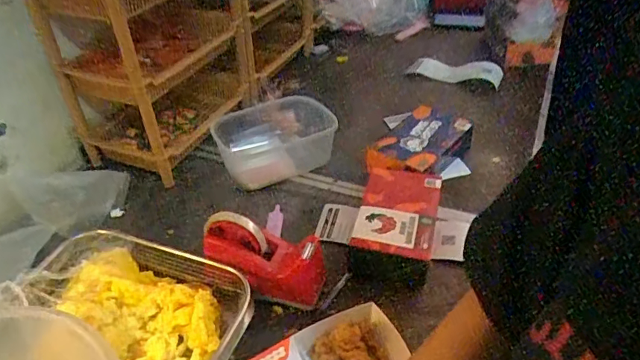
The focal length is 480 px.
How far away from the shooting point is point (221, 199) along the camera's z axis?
82.7cm

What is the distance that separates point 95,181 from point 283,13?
0.572m

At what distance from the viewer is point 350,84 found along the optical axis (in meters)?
1.179

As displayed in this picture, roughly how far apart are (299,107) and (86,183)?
39.9 centimetres

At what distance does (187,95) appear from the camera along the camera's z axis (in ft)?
3.075

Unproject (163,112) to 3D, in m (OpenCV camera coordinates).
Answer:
(-0.311, -0.134, 0.962)

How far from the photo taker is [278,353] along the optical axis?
1.800 ft

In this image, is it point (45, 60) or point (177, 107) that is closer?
point (45, 60)

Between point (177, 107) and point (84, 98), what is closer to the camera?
point (84, 98)

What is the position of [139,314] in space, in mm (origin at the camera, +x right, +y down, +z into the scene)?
(-229, 170, 614)

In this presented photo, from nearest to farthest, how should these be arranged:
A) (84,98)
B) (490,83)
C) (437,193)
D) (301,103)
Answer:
(437,193) < (84,98) < (301,103) < (490,83)

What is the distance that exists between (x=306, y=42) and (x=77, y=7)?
57.8 centimetres

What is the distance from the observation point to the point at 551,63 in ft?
3.652

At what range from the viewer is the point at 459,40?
1325 mm

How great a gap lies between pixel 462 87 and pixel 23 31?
2.742 ft

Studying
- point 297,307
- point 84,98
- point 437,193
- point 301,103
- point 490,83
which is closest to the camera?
point 297,307

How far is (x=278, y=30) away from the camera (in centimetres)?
112.2

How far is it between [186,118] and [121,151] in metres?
0.190

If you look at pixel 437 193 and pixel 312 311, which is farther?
pixel 437 193

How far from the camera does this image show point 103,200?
78.1cm

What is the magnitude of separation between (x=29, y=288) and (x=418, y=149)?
60.5 cm

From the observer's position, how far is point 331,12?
4.202ft

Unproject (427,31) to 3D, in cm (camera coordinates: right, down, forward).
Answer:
(28.5, -39.4, 129.0)
